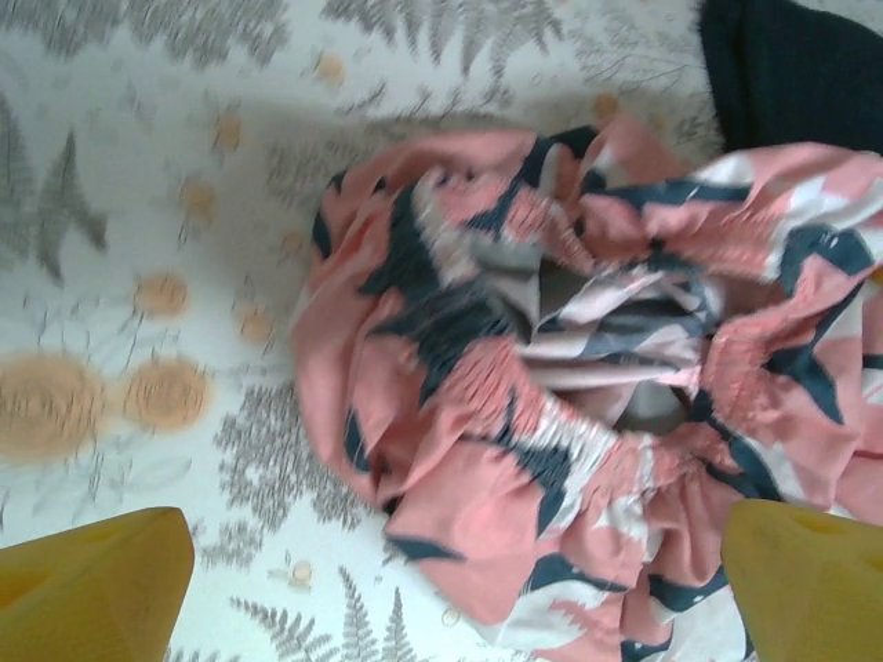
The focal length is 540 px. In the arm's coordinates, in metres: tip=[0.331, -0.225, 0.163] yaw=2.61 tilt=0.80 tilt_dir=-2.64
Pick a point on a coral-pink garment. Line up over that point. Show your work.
Coral-pink garment: pixel (580, 374)
Spot straight below the gripper: (287, 484)
Error right in the image: about 0.122 m
Error up in the image: about 0.047 m
Image right, in the arm's axes = (cos(yaw), sin(yaw)) = (cos(2.61), sin(2.61)) = (-0.862, 0.507)
Image up, in the arm's axes = (-sin(yaw), cos(yaw)) = (-0.507, -0.862)
Move = error right * image right + error up * image up = 0.122 * (-0.862, 0.507) + 0.047 * (-0.507, -0.862) = (-0.129, 0.021) m
Target = tip + move = (0.331, -0.225) + (-0.129, 0.021) = (0.202, -0.204) m
Distance to move = sqrt((-0.129)^2 + 0.021^2) = 0.131 m
Already lined up (within 0.02 m)? 0.131 >= 0.02, so no
